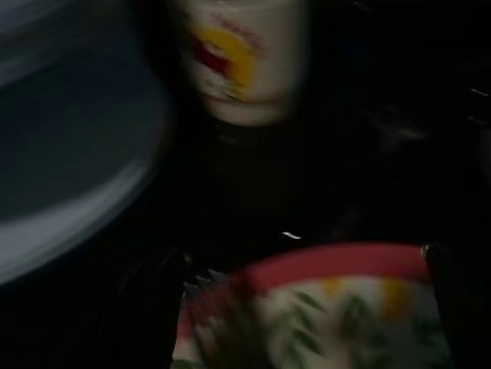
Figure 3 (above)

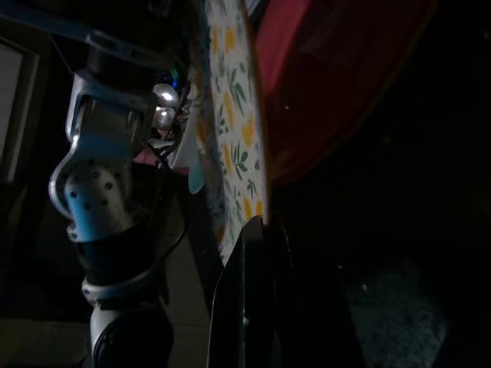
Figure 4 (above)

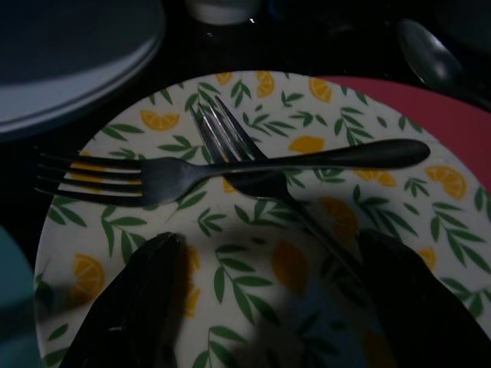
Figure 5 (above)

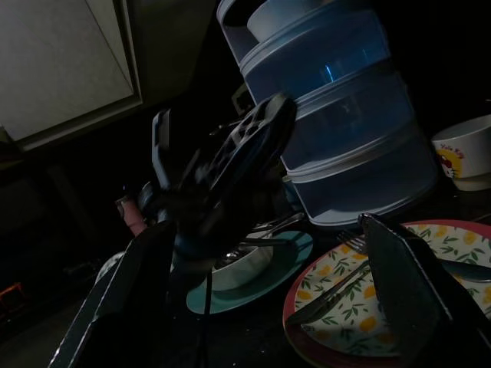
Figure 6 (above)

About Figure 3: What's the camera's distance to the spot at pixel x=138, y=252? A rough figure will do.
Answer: 193 millimetres
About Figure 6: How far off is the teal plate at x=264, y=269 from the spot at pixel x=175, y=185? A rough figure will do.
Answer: 290 millimetres
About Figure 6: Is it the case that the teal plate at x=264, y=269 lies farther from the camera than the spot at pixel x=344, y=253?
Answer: yep
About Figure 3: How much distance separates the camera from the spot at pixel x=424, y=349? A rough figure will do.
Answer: 137 millimetres
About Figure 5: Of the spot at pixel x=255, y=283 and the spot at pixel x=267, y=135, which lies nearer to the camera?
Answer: the spot at pixel x=255, y=283
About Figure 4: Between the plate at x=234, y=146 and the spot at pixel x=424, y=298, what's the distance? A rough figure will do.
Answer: 112 millimetres
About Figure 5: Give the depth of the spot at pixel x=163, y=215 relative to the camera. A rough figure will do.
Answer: 121 millimetres
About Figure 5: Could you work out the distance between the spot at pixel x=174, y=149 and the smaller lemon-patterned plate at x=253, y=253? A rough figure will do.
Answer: 64 millimetres
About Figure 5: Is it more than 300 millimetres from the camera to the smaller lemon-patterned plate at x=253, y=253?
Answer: nope
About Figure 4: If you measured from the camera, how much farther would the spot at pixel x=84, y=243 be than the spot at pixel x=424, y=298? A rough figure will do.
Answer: 119 millimetres
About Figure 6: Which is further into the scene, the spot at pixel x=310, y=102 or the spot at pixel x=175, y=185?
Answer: the spot at pixel x=310, y=102
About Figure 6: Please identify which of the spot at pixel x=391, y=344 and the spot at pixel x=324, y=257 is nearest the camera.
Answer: the spot at pixel x=391, y=344
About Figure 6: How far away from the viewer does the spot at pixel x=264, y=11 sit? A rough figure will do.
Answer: 467 millimetres
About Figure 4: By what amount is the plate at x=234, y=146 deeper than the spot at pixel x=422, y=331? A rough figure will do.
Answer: 48 millimetres
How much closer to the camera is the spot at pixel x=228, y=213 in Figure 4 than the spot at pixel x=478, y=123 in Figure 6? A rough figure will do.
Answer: 212 millimetres
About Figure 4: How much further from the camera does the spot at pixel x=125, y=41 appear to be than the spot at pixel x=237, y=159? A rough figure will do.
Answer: 39 millimetres
